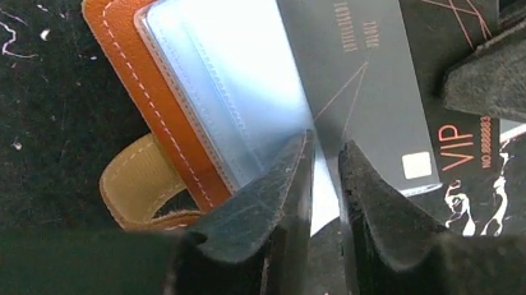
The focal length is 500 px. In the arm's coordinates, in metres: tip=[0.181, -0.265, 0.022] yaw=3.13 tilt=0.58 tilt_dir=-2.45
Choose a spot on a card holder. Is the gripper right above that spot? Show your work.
Card holder: pixel (175, 161)
Spot straight below the gripper: (321, 146)
Error right in the picture ≈ -0.041 m
Error up in the picture ≈ 0.008 m, after correcting for the viewing angle (in raw pixels, the point is below the landing spot)
Picture right, in the arm's axes = (cos(yaw), sin(yaw)) = (cos(3.13), sin(3.13)) = (-1.000, 0.012)
Picture up, in the arm's axes = (-sin(yaw), cos(yaw)) = (-0.012, -1.000)
Move = error right * picture right + error up * picture up = -0.041 * (-1.000, 0.012) + 0.008 * (-0.012, -1.000) = (0.041, -0.008) m
New position = tip + move = (0.181, -0.265) + (0.041, -0.008) = (0.222, -0.273) m
Length of the move = sqrt(0.041^2 + (-0.008)^2) = 0.042 m
Lined up (within 0.02 m)? 0.042 >= 0.02, so no
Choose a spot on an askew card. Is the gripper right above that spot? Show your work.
Askew card: pixel (382, 17)
Spot straight below the gripper: (321, 146)
Error right in the picture ≈ 0.016 m
Error up in the picture ≈ 0.040 m
Picture right, in the arm's axes = (cos(yaw), sin(yaw)) = (cos(3.13), sin(3.13)) = (-1.000, 0.012)
Picture up, in the arm's axes = (-sin(yaw), cos(yaw)) = (-0.012, -1.000)
Move = error right * picture right + error up * picture up = 0.016 * (-1.000, 0.012) + 0.040 * (-0.012, -1.000) = (-0.016, -0.040) m
New position = tip + move = (0.181, -0.265) + (-0.016, -0.040) = (0.165, -0.305) m
Length of the move = sqrt((-0.016)^2 + (-0.040)^2) = 0.043 m
Lined up (within 0.02 m)? 0.043 >= 0.02, so no
